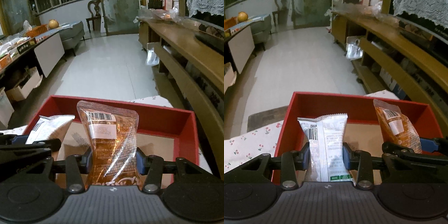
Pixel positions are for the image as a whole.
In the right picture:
in the picture how much farther away the red box at (362, 107) is than the silver-white snack packet at (326, 138)
In meters, please.
approximately 0.103 metres
Tell me the distance from the viewpoint to the point at (273, 49). In meters, please.
approximately 1.215 metres
Out of the point at (297, 51) and the point at (371, 168), which one is the farther away?
the point at (297, 51)
I'd like the distance from the camera to the point at (371, 53). In meters, please.
approximately 0.546 metres
what depth is the point at (331, 129) at
In meters, please.
approximately 0.141 metres
Does the camera see the point at (434, 110) at a greater distance than the point at (272, 78)?
nope
